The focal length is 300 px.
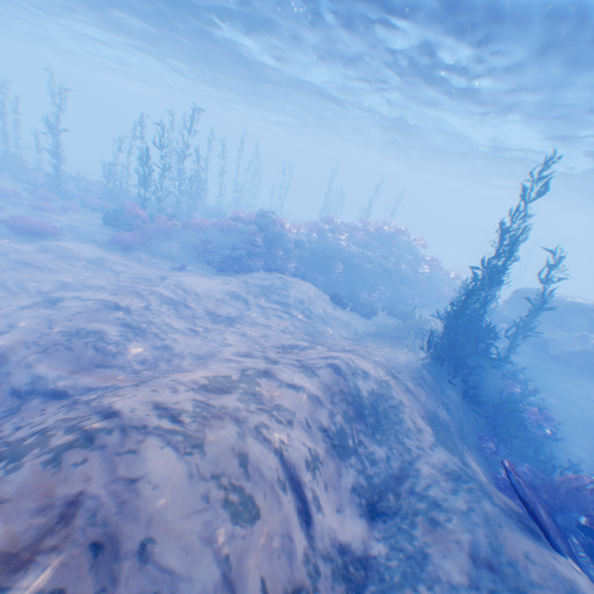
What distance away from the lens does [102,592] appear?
7.35 feet

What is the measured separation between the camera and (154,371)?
6.62 metres

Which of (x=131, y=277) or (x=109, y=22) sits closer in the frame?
(x=131, y=277)

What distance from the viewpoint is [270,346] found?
8.73 meters

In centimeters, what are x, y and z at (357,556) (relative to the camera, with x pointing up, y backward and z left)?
(-386, -441, -90)

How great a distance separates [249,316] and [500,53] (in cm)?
1462

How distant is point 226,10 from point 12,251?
1548 cm

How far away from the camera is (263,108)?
39.4 meters

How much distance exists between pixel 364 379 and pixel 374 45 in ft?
52.5

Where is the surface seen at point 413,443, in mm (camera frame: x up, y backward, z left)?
(-3080, -6258, -2454)

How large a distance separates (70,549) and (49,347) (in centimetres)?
599

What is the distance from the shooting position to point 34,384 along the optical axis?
5.87 metres

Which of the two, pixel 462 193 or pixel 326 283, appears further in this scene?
pixel 462 193

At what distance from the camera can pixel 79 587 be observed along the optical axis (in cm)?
218

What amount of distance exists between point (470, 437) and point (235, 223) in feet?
57.7

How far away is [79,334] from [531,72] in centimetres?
1943

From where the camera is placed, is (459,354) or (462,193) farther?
(462,193)

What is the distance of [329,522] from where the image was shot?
4.43 m

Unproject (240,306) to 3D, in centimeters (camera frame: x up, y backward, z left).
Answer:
(-39, -1200, 227)

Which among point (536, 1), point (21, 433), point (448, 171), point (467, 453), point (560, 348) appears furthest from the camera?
point (448, 171)

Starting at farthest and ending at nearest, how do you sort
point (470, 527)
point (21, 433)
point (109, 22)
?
point (109, 22)
point (470, 527)
point (21, 433)

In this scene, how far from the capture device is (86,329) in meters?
7.55

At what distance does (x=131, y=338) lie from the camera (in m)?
7.81
